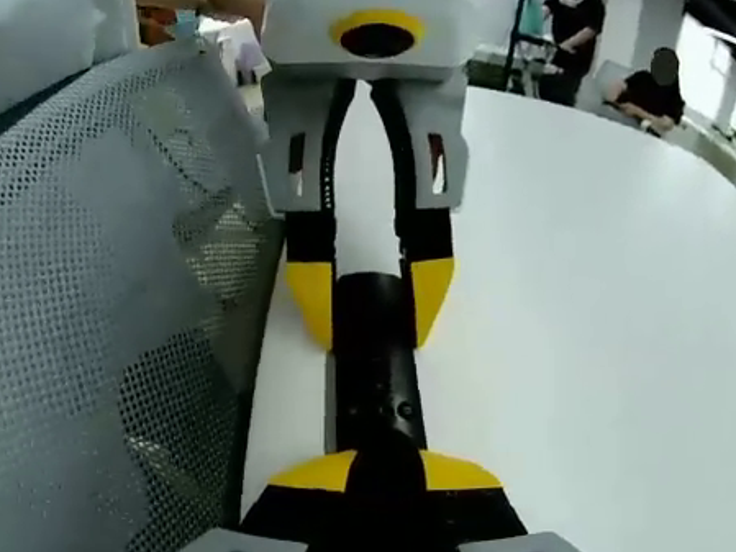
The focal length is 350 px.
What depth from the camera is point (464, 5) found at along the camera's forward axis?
8.2 centimetres

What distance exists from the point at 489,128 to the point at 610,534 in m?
0.509

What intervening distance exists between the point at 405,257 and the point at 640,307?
7.89 inches

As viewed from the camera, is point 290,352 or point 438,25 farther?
point 290,352

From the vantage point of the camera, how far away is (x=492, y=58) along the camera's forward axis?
161.5cm

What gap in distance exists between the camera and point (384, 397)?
0.153 m

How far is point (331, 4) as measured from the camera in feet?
0.263

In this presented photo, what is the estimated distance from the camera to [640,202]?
0.340 m

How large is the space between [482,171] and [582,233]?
0.129 m

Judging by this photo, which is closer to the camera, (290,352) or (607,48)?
(290,352)

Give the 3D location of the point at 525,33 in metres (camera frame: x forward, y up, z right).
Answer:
(1.285, 1.231, 0.774)

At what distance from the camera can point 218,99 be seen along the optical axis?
21.6 centimetres

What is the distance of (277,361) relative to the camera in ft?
0.586

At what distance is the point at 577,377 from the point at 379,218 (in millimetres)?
185

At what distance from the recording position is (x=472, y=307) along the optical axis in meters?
0.209

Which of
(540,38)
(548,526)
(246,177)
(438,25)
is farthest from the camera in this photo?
(540,38)

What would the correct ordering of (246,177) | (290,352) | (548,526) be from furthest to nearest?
(246,177), (290,352), (548,526)

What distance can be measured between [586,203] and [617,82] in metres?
2.062

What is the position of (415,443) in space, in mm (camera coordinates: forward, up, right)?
(137, -73, 20)

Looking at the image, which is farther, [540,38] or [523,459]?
[540,38]

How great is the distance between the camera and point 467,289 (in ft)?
0.722

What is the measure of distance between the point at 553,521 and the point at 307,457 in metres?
0.120

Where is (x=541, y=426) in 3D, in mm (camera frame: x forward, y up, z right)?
(149, -78, 89)
